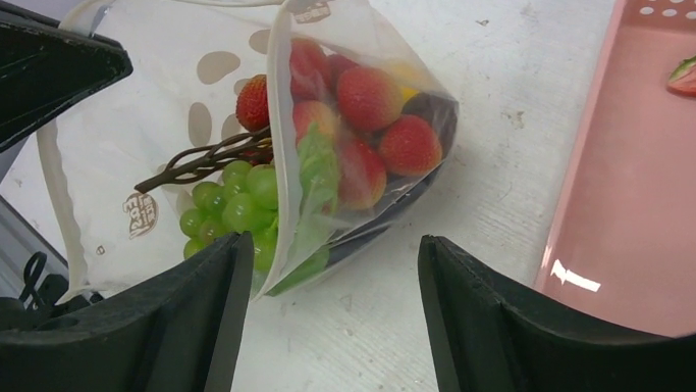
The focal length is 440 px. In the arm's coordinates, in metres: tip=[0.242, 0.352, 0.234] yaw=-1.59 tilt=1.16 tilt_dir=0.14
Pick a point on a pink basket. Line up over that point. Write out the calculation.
Pink basket: pixel (662, 251)
Going straight down, the gripper lands at: (436, 278)
Offset right in the picture: about 0.159 m
Offset up in the picture: about 0.014 m
Picture right, in the arm's axes = (cos(yaw), sin(yaw)) = (cos(-1.59), sin(-1.59)) = (-0.019, -1.000)
Picture up, in the arm's axes = (-sin(yaw), cos(yaw)) = (1.000, -0.019)
Move = offset right * picture right + offset up * picture up = 0.159 * (-0.019, -1.000) + 0.014 * (1.000, -0.019) = (0.011, -0.159) m
Target = tip + move = (0.242, 0.352) + (0.011, -0.159) = (0.253, 0.193) m
Distance to move = sqrt(0.011^2 + (-0.159)^2) = 0.159 m
Lined up before the move (within 0.02 m)? 0.159 >= 0.02, so no
